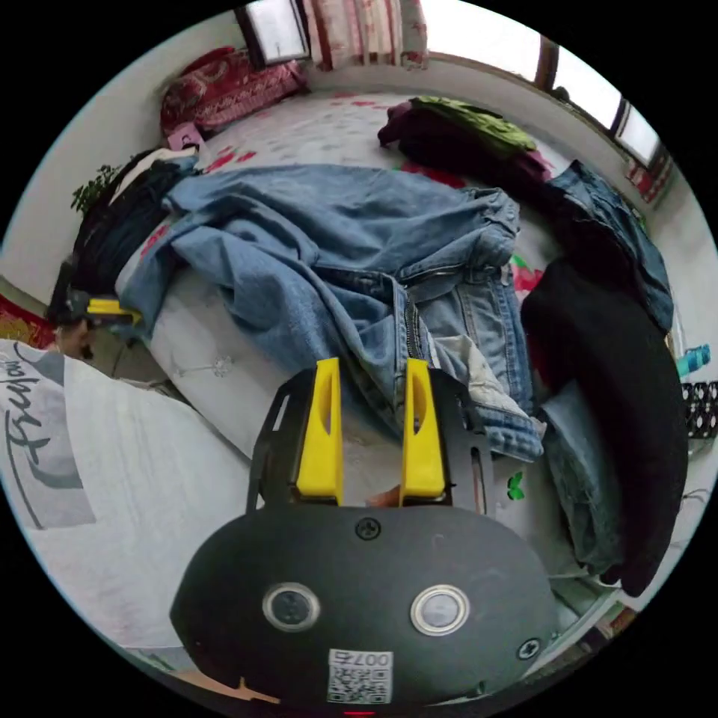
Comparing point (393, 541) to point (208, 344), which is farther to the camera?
point (208, 344)

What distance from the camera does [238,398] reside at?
0.22 m

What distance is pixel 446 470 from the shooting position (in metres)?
0.06

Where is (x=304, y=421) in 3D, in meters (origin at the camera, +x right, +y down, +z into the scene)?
(-0.022, 0.022, 0.080)

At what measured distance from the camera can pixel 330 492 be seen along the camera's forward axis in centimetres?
6.0

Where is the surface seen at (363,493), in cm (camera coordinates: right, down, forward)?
(0.3, 12.9, 19.2)

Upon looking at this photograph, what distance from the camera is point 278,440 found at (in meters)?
0.07

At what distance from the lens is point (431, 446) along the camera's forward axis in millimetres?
70

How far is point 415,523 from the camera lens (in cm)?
4.4

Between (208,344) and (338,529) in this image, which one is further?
(208,344)

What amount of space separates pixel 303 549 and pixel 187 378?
0.28m

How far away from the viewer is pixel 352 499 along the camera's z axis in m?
0.19

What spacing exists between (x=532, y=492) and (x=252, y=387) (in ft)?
1.19

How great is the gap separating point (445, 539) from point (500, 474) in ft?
0.72

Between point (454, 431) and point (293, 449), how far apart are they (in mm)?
60

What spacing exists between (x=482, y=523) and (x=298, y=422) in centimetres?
7.2

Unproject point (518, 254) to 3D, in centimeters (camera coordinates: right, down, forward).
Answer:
(25.2, -17.9, 25.1)

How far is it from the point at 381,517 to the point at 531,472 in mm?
265

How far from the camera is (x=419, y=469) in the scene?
0.06 metres

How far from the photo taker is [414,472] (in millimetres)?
62

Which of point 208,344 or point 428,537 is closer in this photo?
point 428,537
